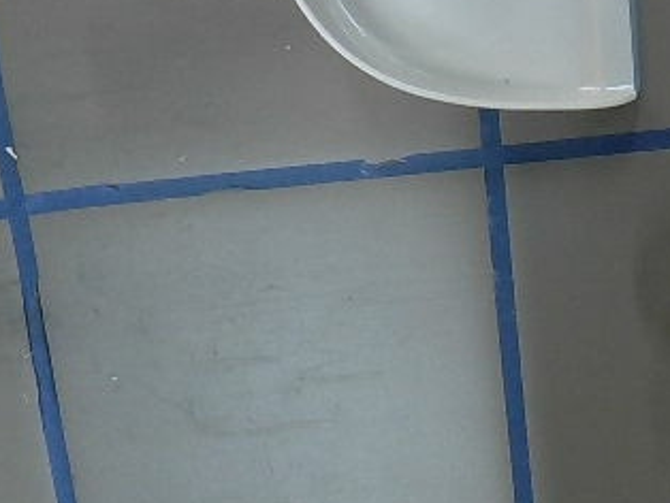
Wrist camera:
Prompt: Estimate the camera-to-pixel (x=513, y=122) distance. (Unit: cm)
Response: approximately 48.5 centimeters

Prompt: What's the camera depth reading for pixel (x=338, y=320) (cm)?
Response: approximately 50.9 centimeters

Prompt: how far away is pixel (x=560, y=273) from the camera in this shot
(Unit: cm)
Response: approximately 49.0 centimeters

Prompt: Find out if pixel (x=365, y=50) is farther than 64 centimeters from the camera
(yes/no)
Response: no

